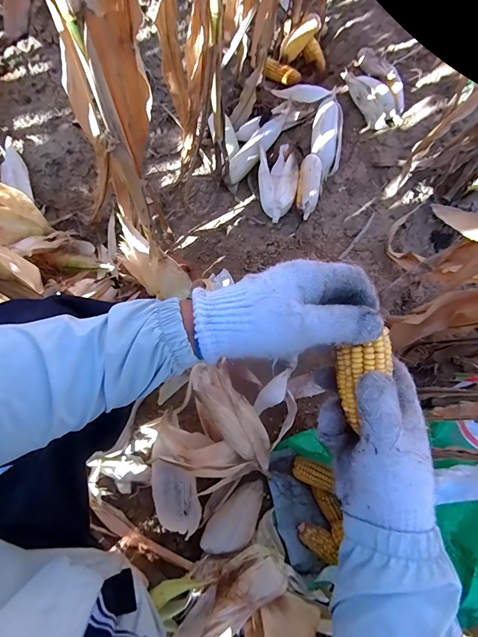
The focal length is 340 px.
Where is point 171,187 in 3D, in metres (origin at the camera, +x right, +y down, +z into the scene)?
(-0.183, -0.357, 0.920)

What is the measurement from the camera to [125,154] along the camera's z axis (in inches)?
22.10

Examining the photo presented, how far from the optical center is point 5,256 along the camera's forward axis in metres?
0.628

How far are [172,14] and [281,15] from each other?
0.787 m

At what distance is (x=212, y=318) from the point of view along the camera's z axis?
0.824 ft

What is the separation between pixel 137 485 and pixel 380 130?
115.1 centimetres

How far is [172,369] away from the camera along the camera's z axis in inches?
10.34

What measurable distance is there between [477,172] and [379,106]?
1.086ft

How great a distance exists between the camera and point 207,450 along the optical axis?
61.1cm

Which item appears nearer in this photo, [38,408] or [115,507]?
[38,408]

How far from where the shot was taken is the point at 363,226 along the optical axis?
89.9 centimetres

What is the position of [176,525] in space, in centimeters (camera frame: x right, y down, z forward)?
(-12.1, 40.0, 65.4)

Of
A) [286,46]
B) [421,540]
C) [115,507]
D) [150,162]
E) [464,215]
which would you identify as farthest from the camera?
[286,46]

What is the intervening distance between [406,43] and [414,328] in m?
1.084

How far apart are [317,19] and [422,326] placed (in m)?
1.057

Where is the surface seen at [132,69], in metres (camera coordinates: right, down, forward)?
(-0.151, -0.353, 0.480)

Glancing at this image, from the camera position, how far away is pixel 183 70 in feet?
2.025

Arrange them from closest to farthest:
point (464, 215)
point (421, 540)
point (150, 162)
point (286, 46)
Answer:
point (421, 540) < point (464, 215) < point (150, 162) < point (286, 46)

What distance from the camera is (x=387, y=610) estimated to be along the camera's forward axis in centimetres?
23.0

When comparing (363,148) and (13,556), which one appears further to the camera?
(363,148)

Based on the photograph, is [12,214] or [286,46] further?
[286,46]

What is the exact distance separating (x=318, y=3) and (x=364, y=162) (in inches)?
21.66

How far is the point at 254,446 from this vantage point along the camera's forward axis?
2.128 feet
